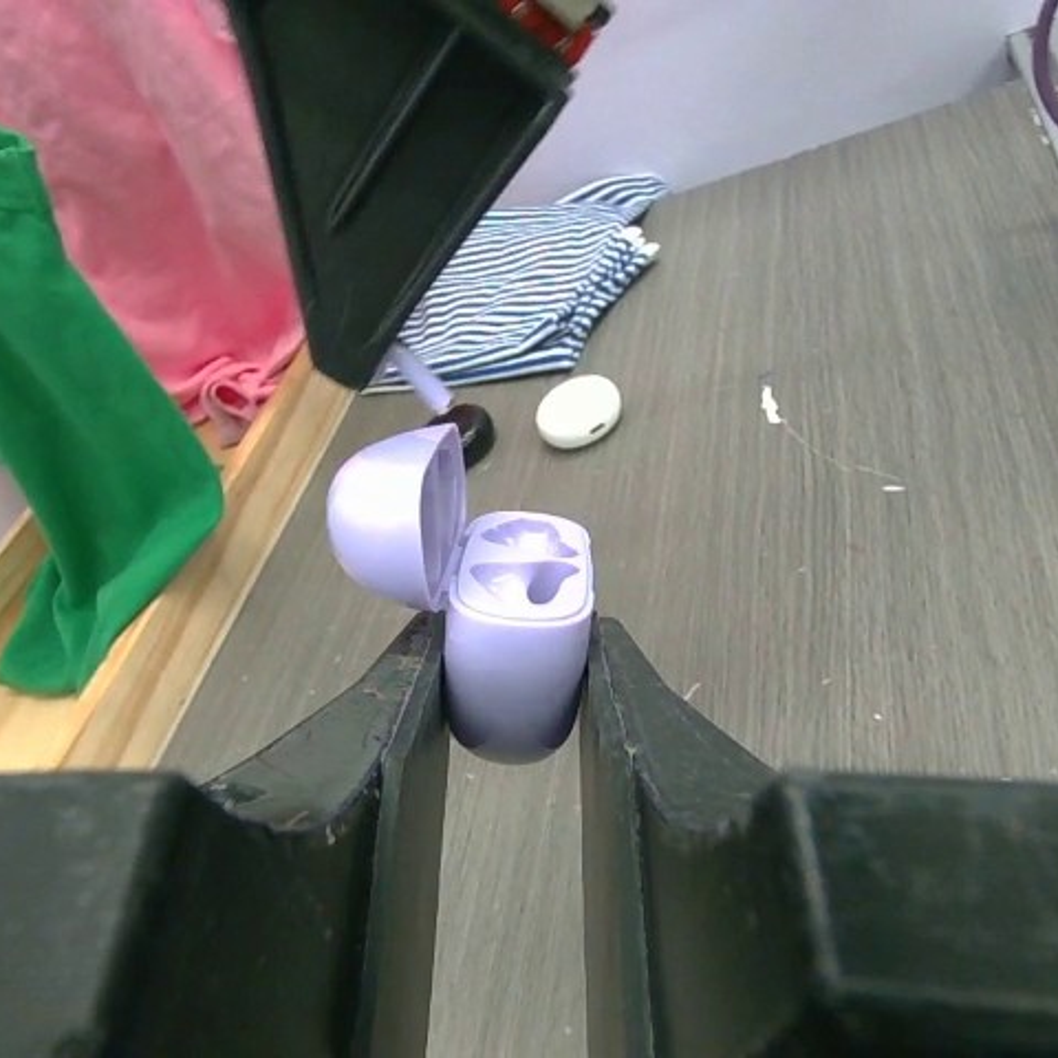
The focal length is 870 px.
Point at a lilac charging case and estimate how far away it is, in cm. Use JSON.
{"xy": [508, 574], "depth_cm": 12.8}
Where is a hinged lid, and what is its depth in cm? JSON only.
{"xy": [400, 494], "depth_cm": 11.8}
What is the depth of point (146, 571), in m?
0.48
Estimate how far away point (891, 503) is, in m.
0.36
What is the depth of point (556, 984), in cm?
28.3
